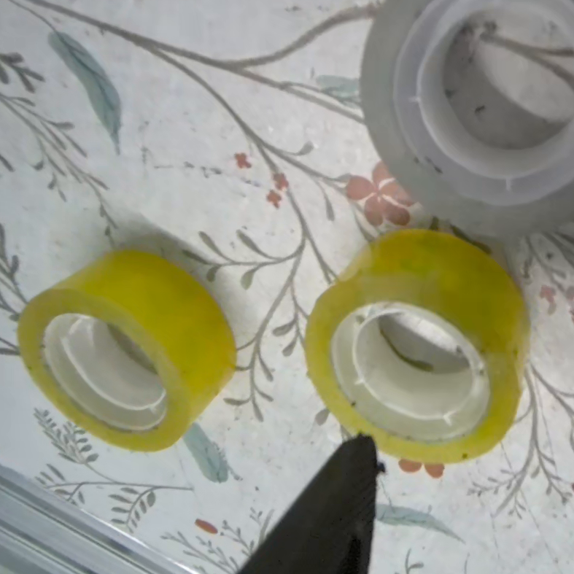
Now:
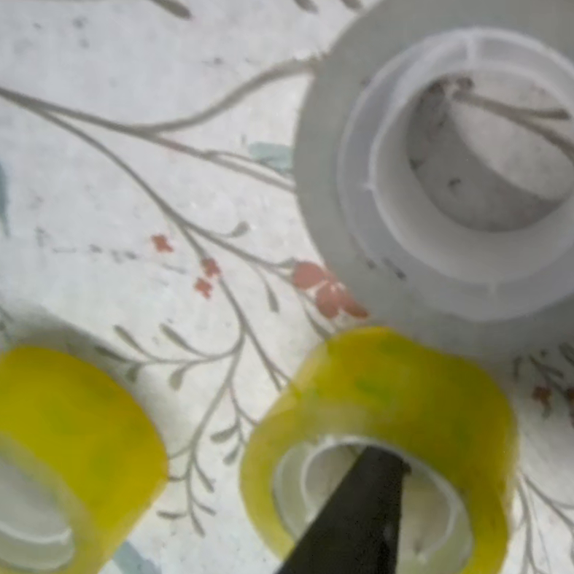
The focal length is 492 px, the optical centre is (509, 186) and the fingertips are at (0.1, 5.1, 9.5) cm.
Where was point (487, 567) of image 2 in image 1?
[500, 422]
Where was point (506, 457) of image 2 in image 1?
[519, 336]
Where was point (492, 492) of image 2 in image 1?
[508, 356]
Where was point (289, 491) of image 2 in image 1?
[342, 354]
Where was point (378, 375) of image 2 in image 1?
[416, 259]
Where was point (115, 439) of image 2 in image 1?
[198, 326]
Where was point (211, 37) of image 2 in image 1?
out of view
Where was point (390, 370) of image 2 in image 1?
[425, 256]
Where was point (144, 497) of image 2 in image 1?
[216, 380]
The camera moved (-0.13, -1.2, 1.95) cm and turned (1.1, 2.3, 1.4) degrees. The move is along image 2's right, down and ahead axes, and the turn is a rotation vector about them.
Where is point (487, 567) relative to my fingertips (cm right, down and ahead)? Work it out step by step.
Match in image 1: (500, 422)
Lens distortion: small
Corrected for the turn = (500, 422) rotated by (-1.1, -2.3, -1.4) degrees = (486, 434)
Shift in y = 434 - 567 = -133 px
Pixels from centre = 434 - 186 = 248 px
Depth = (focal length · move down - pixels from centre · move ahead) / shift = (492 · (-1.2) - 248 · 1.95) / (-133) = (-590.4 - 483.6) / (-133) = -1074 / (-133) = 8.1 cm
Right of the camera ≈ -0.4 cm
Down from the camera ≈ 5.8 cm
Offset = (right, down, depth) - fingertips = (-0.4, 5.8, 8.1) - (0.1, 5.1, 9.5) = (-0.5, 0.7, -1.4) cm
Would the fingertips close on that exact spot? yes
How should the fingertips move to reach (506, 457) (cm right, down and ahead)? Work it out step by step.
Match in image 1: (519, 336)
Lens distortion: small
Corrected for the turn = (519, 336) rotated by (-1.1, -2.3, -1.4) degrees = (503, 346)
Shift in y = 346 - 457 = -111 px
Pixels from centre = 346 - 186 = 160 px
Depth = (focal length · move down - pixels from centre · move ahead) / shift = (492 · (-1.2) - 160 · 1.95) / (-111) = (-590.4 - 312) / (-111) = -902.4 / (-111) = 8.1 cm
Right of the camera ≈ 0.0 cm
Down from the camera ≈ 4.2 cm
Offset = (right, down, depth) - fingertips = (0.0, 4.2, 8.1) - (0.1, 5.1, 9.5) = (-0.1, -0.9, -1.4) cm
Would the fingertips close on that exact spot? maybe
